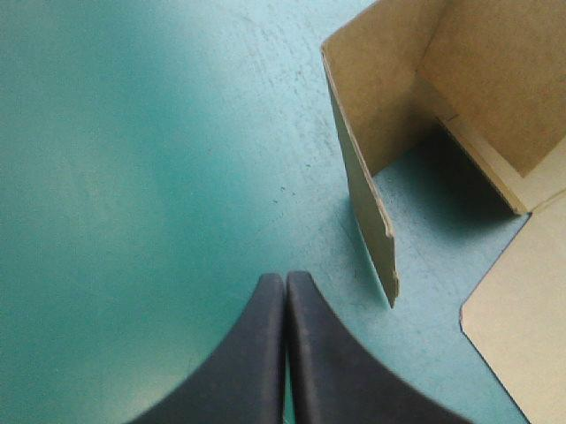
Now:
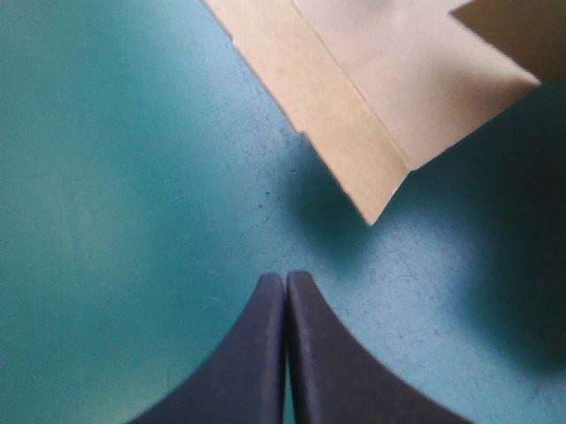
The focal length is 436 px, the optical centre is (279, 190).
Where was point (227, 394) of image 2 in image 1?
on the gripper
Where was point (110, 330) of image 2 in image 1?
[130, 326]
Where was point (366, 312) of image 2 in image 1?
[384, 308]
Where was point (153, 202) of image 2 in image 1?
[167, 198]
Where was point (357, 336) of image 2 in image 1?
[375, 331]
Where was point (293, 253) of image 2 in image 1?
[309, 248]
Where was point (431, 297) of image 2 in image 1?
[449, 292]
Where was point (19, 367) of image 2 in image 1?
[42, 362]
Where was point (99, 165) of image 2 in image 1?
[112, 160]
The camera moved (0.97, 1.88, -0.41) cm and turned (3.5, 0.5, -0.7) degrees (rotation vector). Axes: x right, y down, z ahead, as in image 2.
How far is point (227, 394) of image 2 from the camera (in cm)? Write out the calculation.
In image 1: it moves with the camera, so can't triangulate
Estimated depth ≈ 6.5 cm
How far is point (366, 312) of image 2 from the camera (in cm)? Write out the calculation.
In image 1: (384, 308)
Lens distortion: small
With the camera's turn undone = (384, 308) rotated by (-3.5, -0.5, 0.7) degrees = (380, 338)
Parallax in y = 338 − 312 = 26 px
Pixels from centre = 338 − 190 = 148 px
Depth = (focal length × move down − pixels from centre × move ahead) ÷ parallax = (436 × 1.88 − 148 × (-0.41)) ÷ 26 = (819.68 − (-60.68)) ÷ 26 = 880.36 ÷ 26 = 33.9 cm
